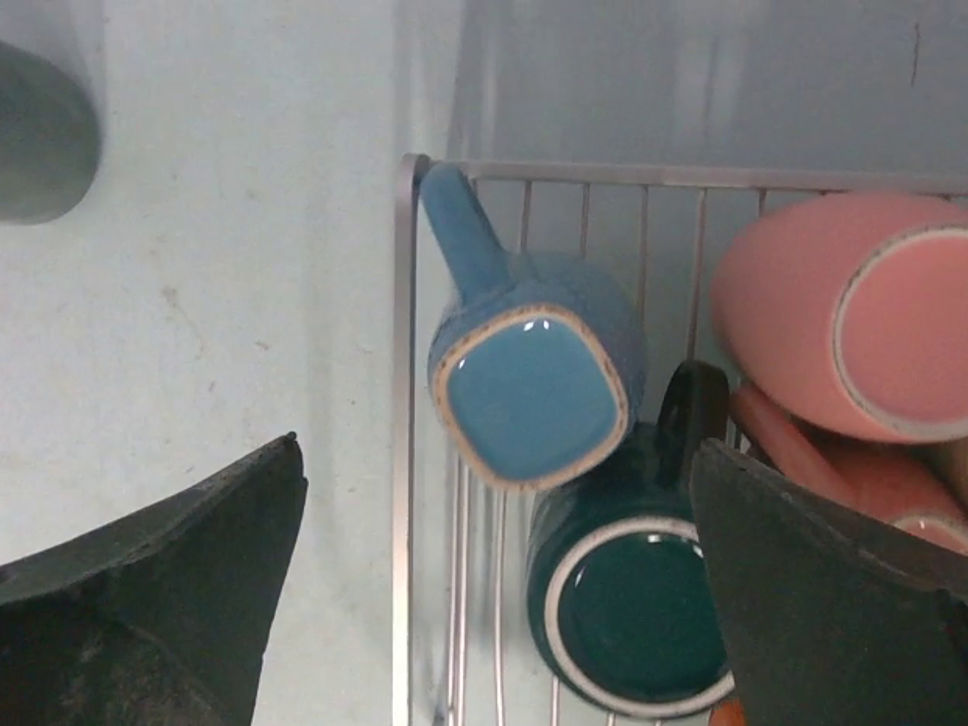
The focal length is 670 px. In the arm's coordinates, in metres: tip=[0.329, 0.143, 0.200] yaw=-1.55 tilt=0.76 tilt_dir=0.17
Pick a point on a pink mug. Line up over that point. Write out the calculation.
Pink mug: at (884, 295)
Going straight down, the gripper lands at: (516, 414)
Offset right in the image ≈ 0.097 m
Offset up in the image ≈ 0.034 m
Image right, in the arm's axes = (cos(yaw), sin(yaw)) = (cos(-1.55), sin(-1.55)) = (0.021, -1.000)
Image up, in the arm's axes = (-sin(yaw), cos(yaw)) = (1.000, 0.021)
Move = offset right · image right + offset up · image up = 0.097 · (0.021, -1.000) + 0.034 · (1.000, 0.021) = (0.036, -0.096) m
New position = tip + move = (0.329, 0.143) + (0.036, -0.096) = (0.365, 0.047) m
Length of the move = √(0.036² + (-0.096)²) = 0.103 m
Lined up before the move (within 0.02 m)? 0.103 ≥ 0.02, so no
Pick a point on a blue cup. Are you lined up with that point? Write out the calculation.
Blue cup: at (536, 354)
Going straight down, the gripper lands at: (516, 414)
Offset right in the image ≈ 0.006 m
Offset up in the image ≈ 0.017 m
Image right, in the arm's axes = (cos(yaw), sin(yaw)) = (cos(-1.55), sin(-1.55)) = (0.021, -1.000)
Image up, in the arm's axes = (-sin(yaw), cos(yaw)) = (1.000, 0.021)
Move = offset right · image right + offset up · image up = 0.006 · (0.021, -1.000) + 0.017 · (1.000, 0.021) = (0.017, -0.006) m
New position = tip + move = (0.329, 0.143) + (0.017, -0.006) = (0.346, 0.137) m
Length of the move = √(0.017² + (-0.006)²) = 0.018 m
Lined up (within 0.02 m)? 0.018 < 0.02, so yes
